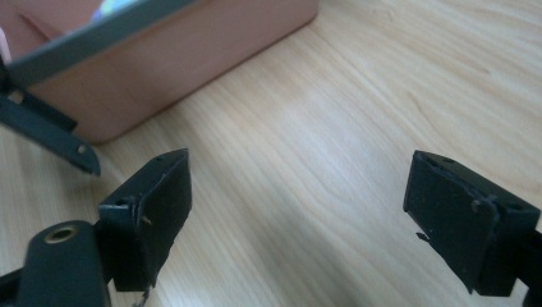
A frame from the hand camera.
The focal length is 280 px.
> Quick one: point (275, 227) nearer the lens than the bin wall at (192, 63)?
yes
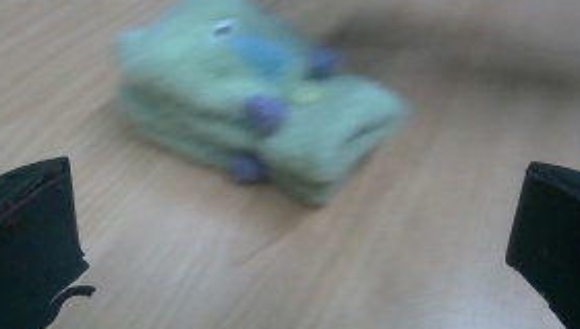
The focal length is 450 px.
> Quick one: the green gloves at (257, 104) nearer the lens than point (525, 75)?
yes
